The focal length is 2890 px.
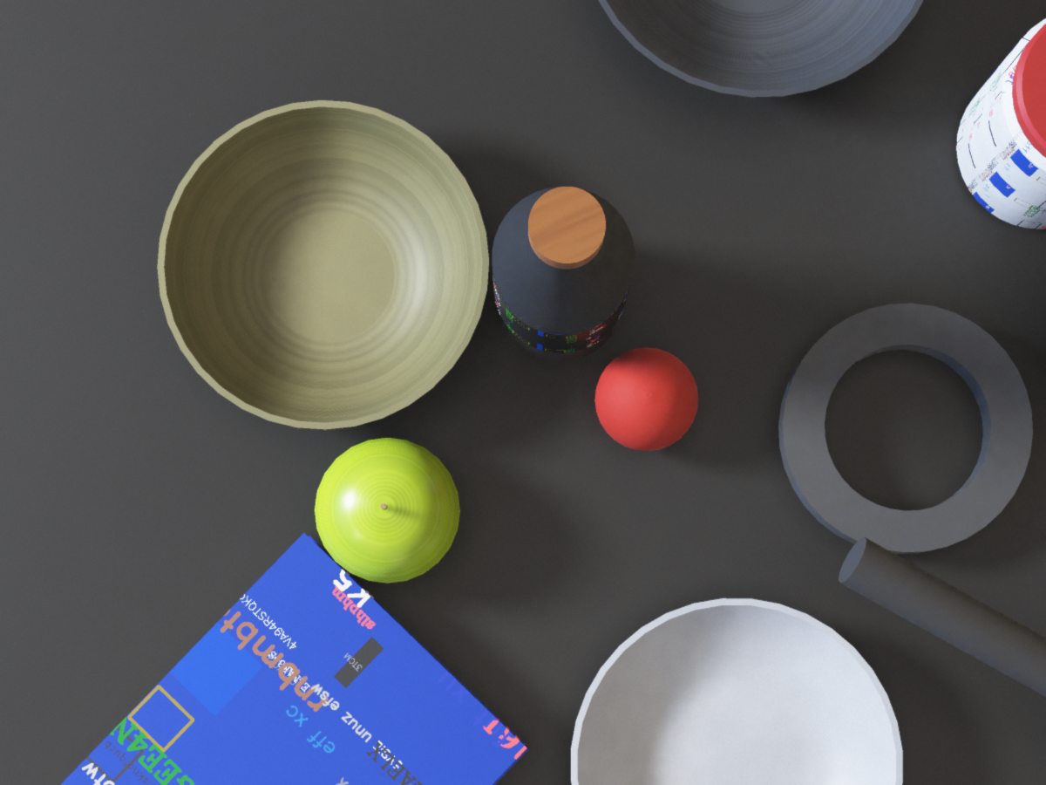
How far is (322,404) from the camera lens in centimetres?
131.6

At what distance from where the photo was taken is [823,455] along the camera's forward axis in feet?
4.316

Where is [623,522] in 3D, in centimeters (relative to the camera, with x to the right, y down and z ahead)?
(4.7, 6.0, 133.7)

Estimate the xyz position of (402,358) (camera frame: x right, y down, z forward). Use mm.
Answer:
(-55, -16, 1329)

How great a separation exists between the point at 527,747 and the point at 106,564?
21.2 cm

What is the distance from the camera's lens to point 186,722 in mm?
1294

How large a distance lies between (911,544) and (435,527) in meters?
0.217

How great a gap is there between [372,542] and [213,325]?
0.131 m

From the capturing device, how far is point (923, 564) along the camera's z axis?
133.5 centimetres

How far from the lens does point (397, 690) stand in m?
1.295

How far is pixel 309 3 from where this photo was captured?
1359 millimetres

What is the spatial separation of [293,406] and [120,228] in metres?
0.124

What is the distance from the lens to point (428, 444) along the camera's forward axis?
134.0cm

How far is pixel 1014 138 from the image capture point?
3.997 ft
